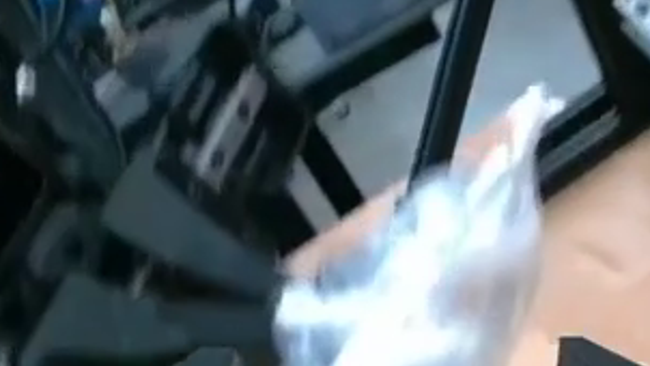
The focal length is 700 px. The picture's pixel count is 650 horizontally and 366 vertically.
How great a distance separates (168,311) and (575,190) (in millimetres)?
409

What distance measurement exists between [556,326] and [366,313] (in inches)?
11.74

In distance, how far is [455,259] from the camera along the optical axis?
0.138 meters

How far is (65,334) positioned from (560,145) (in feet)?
1.489

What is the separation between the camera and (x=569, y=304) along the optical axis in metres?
0.413

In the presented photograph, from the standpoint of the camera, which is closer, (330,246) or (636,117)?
(636,117)

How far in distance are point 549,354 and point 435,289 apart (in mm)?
284

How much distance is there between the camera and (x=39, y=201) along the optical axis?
20.2cm

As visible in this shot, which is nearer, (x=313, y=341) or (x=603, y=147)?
(x=313, y=341)

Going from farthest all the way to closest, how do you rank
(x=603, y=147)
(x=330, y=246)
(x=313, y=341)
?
(x=330, y=246), (x=603, y=147), (x=313, y=341)

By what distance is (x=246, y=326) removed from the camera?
15.7cm

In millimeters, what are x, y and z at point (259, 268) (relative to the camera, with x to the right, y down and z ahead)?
(-16, 21, 170)

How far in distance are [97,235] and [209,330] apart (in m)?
0.056

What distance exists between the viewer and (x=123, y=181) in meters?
0.188

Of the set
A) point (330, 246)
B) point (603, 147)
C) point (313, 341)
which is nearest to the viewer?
point (313, 341)

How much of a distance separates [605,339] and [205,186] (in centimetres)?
26.7

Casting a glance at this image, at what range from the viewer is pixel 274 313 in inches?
6.07

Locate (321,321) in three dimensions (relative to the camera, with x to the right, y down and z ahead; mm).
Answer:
(-1, 29, 145)

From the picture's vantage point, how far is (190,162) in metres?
0.211

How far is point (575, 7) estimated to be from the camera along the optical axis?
0.502 metres

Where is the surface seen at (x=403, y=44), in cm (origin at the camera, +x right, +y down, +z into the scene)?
(10.3, -18.0, 93.2)

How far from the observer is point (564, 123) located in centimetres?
55.9
